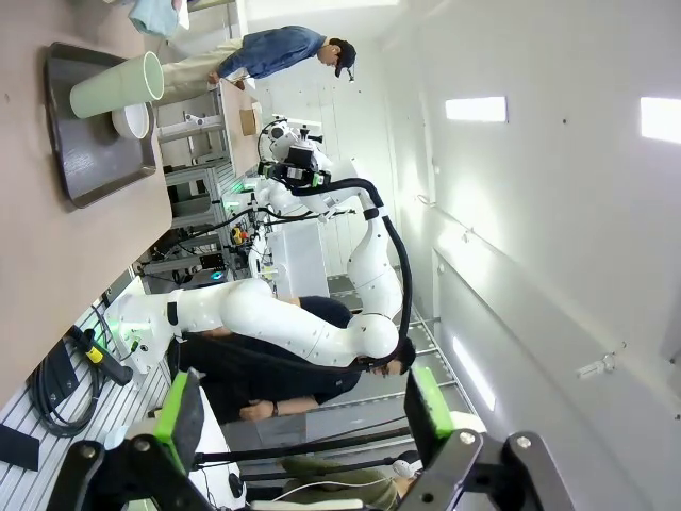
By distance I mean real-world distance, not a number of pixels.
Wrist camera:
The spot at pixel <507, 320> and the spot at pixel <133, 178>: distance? about 9.8 ft
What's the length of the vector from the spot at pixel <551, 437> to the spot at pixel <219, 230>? about 9.2 ft
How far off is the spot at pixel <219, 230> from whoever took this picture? about 7.8 ft
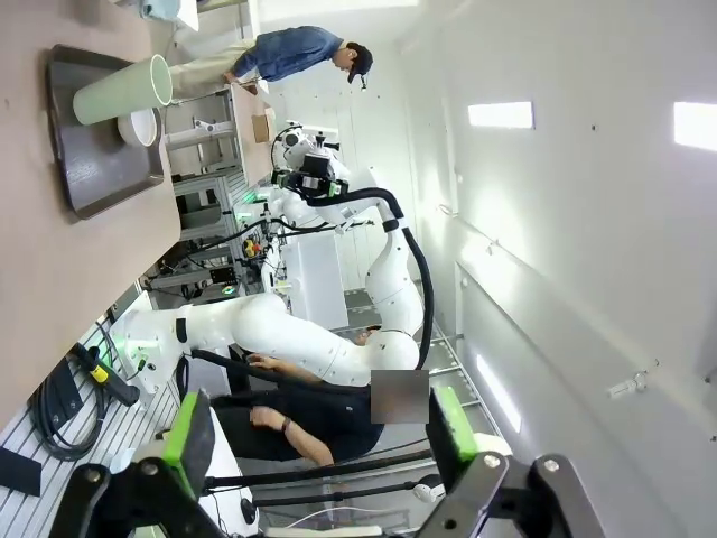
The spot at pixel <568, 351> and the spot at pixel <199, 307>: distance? about 8.1 ft
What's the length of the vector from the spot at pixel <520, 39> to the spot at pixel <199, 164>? about 10.9 ft
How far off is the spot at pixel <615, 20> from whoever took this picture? about 4.8 ft
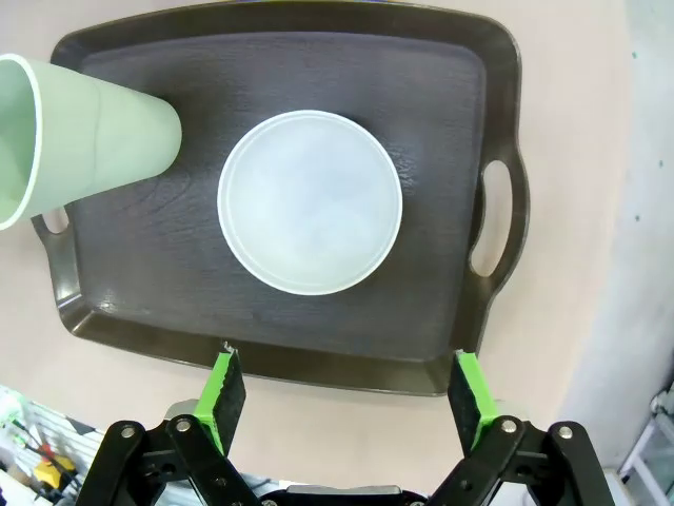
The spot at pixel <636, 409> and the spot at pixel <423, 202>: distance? about 6.2 ft
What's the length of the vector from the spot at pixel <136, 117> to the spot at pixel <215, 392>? about 0.6 ft
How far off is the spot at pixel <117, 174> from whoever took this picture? about 0.7 ft
